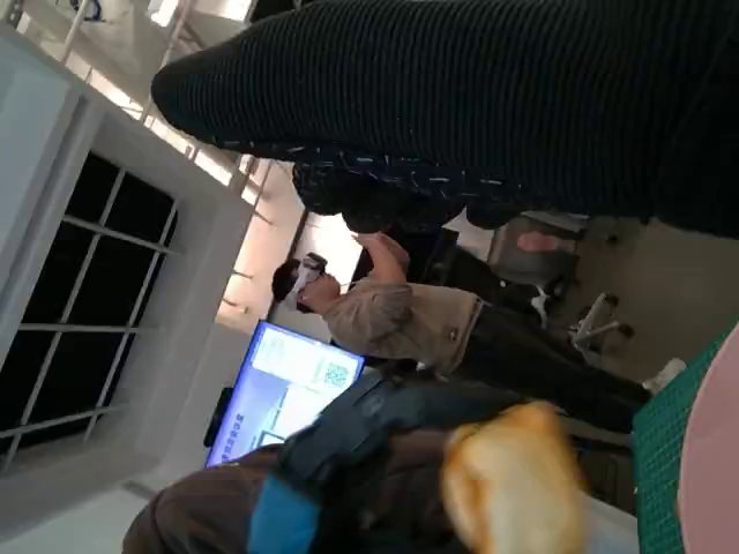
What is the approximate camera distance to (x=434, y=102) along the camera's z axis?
0.067m

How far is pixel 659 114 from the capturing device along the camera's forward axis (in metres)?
0.057

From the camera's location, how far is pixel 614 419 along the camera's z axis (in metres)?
1.273

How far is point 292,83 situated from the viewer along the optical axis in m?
0.073

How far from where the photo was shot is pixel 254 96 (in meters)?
0.076

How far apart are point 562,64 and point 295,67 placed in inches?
1.54

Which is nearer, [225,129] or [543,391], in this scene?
[225,129]

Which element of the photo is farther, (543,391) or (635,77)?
(543,391)

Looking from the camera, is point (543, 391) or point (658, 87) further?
point (543, 391)

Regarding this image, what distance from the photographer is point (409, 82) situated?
6.7 cm

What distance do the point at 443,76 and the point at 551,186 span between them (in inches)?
0.86

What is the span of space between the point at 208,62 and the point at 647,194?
72 mm

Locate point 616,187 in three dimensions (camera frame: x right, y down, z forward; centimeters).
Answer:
(3.4, -1.2, 6.3)

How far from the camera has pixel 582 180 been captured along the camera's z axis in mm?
64

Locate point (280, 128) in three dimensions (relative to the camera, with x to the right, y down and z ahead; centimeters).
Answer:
(-1.5, -2.4, 7.7)

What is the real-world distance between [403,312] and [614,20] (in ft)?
4.040

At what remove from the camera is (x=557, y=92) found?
6.1 cm

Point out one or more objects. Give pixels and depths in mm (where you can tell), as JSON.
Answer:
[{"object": "bright screen", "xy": [288, 386]}, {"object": "person", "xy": [403, 317], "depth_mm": 1288}, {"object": "glove", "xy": [484, 104], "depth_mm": 65}, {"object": "blurry bread", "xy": [509, 484]}]
